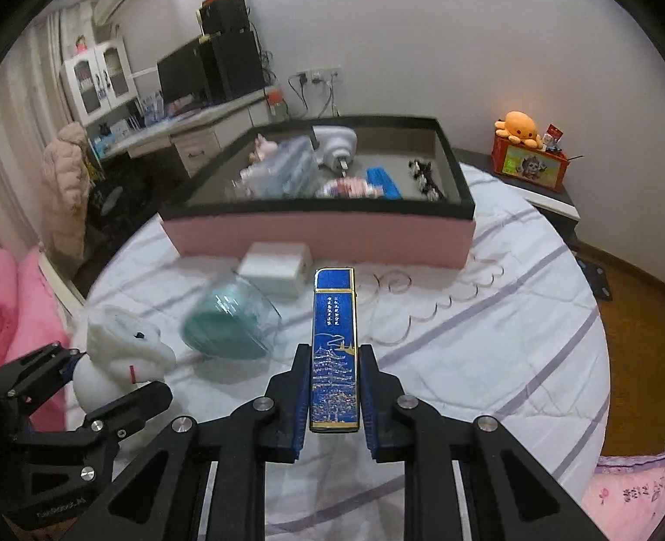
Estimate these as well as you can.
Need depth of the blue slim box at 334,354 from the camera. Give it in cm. 10.4 centimeters
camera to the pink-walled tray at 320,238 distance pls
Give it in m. 0.206 meters
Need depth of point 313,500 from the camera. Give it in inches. 4.0 inches
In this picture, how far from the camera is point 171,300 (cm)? 21.2 centimeters
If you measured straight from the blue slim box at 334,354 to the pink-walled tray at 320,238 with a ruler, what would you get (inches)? 4.6 inches
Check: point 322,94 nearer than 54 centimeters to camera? no
